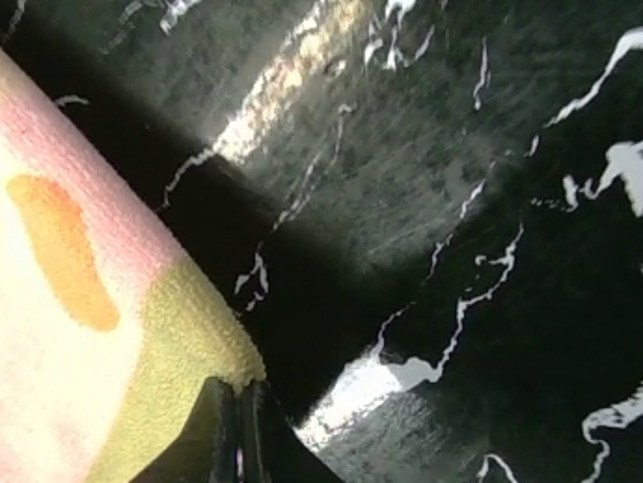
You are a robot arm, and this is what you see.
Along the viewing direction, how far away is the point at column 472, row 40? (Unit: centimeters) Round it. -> 15cm, roughly.
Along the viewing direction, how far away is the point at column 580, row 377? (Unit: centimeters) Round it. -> 15cm, roughly.
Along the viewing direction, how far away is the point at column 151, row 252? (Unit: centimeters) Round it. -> 16cm, roughly.
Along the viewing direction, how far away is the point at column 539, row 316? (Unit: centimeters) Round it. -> 16cm, roughly.
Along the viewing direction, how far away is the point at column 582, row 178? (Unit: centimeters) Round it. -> 15cm, roughly.
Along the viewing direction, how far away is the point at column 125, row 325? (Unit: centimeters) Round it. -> 16cm, roughly.
